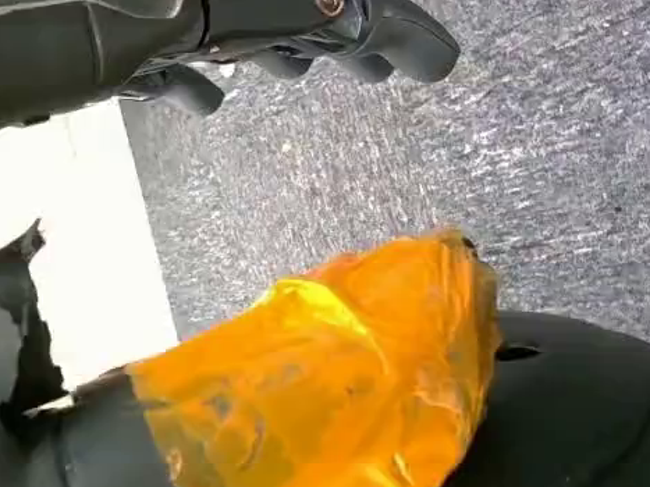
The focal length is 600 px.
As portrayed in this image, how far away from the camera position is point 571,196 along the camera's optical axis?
0.464 metres

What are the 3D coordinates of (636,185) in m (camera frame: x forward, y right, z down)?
(0.430, 0.220, -0.041)

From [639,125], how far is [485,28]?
14.0 cm

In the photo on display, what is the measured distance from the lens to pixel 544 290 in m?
0.497

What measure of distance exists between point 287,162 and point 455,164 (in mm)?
215

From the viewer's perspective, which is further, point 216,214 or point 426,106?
point 216,214

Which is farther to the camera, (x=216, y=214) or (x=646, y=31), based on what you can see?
(x=216, y=214)

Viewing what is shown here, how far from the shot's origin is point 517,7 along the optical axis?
0.455 meters

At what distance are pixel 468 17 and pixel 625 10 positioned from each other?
119mm

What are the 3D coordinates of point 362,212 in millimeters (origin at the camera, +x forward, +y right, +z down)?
(611, 37, -32)

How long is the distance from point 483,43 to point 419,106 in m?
0.081

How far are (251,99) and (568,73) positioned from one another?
0.367 meters

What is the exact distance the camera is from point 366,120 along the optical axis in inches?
22.95

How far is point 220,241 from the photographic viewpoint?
2.583 feet

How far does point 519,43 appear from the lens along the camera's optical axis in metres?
0.461

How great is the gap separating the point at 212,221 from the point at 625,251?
50.7 cm

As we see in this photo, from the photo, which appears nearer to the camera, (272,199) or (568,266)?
(568,266)

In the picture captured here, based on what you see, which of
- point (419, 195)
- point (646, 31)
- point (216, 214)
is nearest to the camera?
point (646, 31)

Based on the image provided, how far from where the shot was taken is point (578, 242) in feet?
1.540

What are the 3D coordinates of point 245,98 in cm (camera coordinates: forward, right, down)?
(69.9, -9.4, -17.1)

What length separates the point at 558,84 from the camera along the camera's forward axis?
1.471 feet

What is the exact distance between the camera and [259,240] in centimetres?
73.2

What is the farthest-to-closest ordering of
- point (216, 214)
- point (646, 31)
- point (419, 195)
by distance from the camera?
point (216, 214) → point (419, 195) → point (646, 31)
